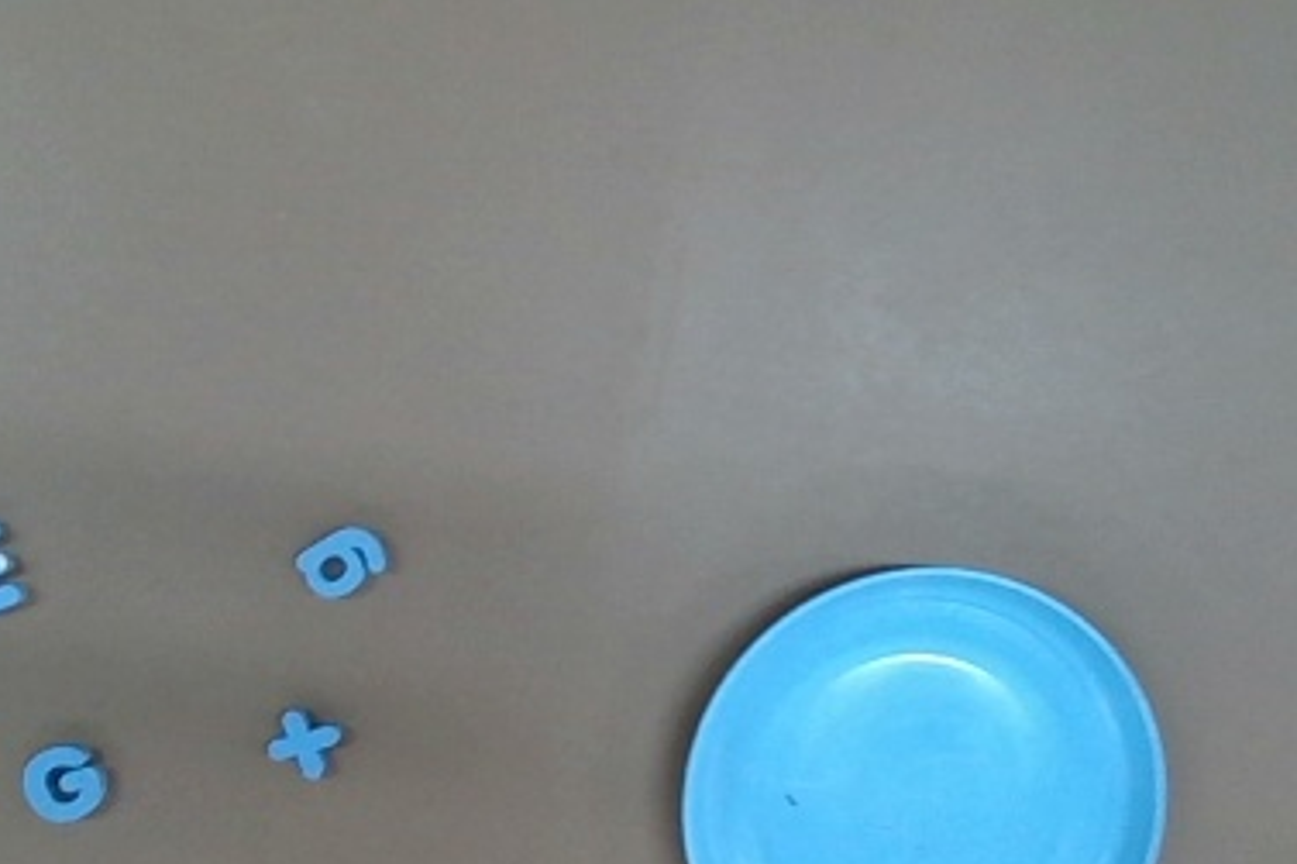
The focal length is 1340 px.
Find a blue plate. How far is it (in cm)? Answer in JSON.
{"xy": [923, 793], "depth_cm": 56.3}
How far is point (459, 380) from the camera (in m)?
0.537
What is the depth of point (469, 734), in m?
0.556
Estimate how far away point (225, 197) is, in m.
0.524
